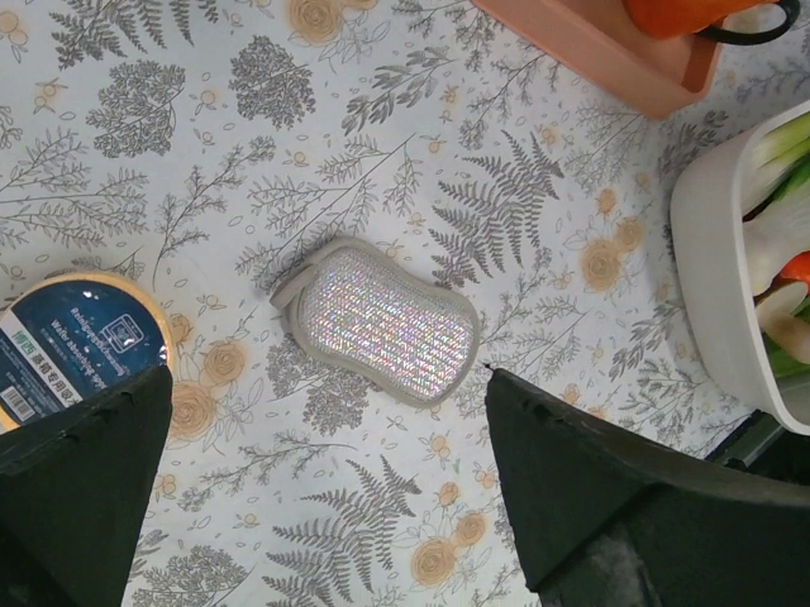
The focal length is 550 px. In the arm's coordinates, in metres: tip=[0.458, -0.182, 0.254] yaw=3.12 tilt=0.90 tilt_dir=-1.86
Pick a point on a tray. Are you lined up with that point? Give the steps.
Tray: at (656, 72)
Going straight down, the gripper lands at: (217, 330)
Error right in the image ≈ 0.341 m
Error up in the image ≈ 0.206 m
Image right, in the arm's axes = (cos(yaw), sin(yaw)) = (cos(3.12), sin(3.12)) = (-1.000, 0.022)
Image up, in the arm's axes = (-sin(yaw), cos(yaw)) = (-0.022, -1.000)
Move = error right × image right + error up × image up = 0.341 × (-1.000, 0.022) + 0.206 × (-0.022, -1.000) = (-0.346, -0.198) m
Goal = tip + move = (0.458, -0.182) + (-0.346, -0.198) = (0.112, -0.380) m
Length of the move = √((-0.346)² + (-0.198)²) = 0.399 m
Lined up (within 0.02 m)? 0.399 ≥ 0.02, so no
